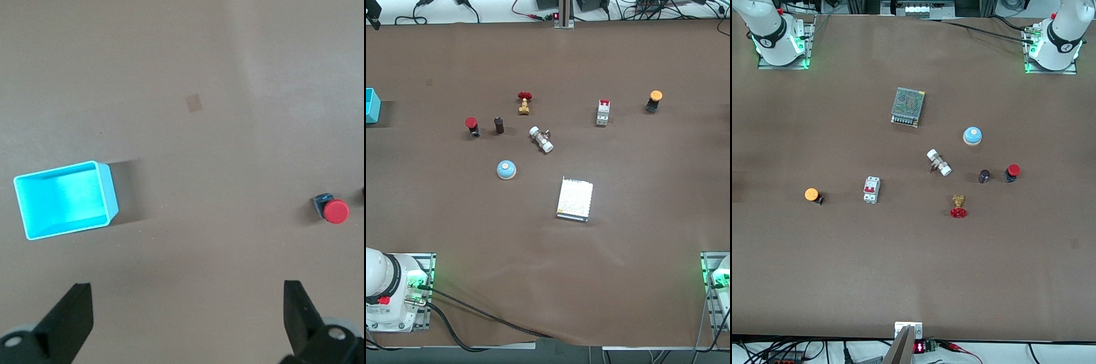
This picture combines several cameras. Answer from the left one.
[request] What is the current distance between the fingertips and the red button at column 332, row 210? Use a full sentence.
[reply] Measured at the fingertips, my distance to the red button at column 332, row 210 is 39.0cm.
